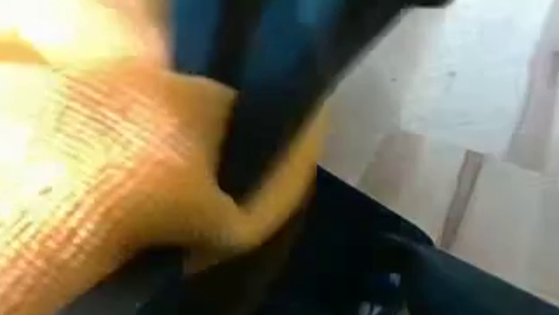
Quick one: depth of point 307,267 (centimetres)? 12.3cm
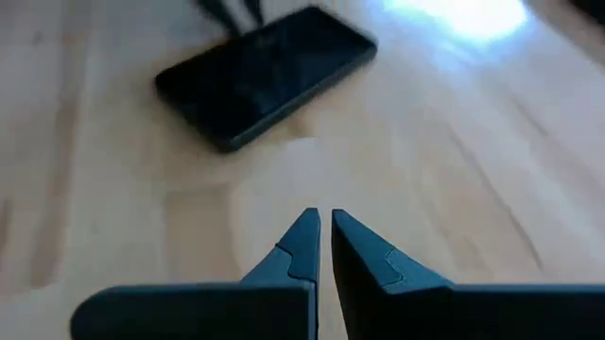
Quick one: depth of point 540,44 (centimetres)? 29.0cm
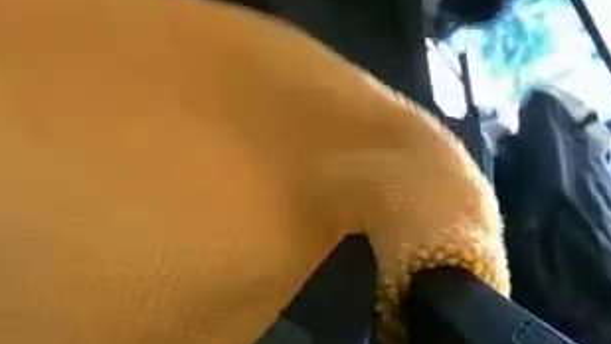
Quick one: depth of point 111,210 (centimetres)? 12.9cm
